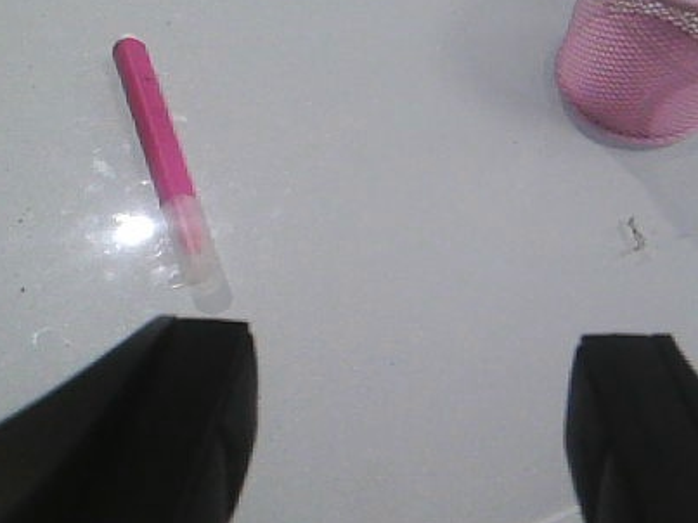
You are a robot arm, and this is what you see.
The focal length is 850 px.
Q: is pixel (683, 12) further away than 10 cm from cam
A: yes
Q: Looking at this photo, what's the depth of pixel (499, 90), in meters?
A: around 0.405 m
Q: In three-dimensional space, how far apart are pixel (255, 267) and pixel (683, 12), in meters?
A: around 0.202 m
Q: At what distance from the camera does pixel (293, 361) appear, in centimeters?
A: around 35.0 cm
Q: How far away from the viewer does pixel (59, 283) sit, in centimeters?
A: around 36.9 cm
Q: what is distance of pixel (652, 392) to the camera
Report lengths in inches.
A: around 3.8 in
